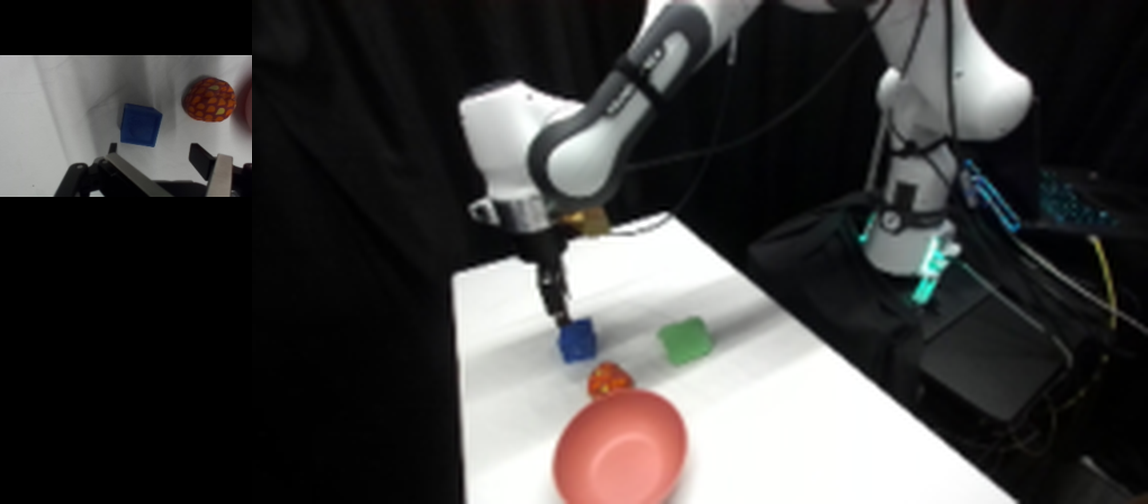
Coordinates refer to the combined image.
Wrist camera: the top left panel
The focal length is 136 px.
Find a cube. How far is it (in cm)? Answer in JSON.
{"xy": [141, 125], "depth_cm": 20.7}
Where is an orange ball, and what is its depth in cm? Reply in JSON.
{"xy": [210, 99], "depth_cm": 20.0}
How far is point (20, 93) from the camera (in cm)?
23.8
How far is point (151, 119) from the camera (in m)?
0.205
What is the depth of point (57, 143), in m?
0.266
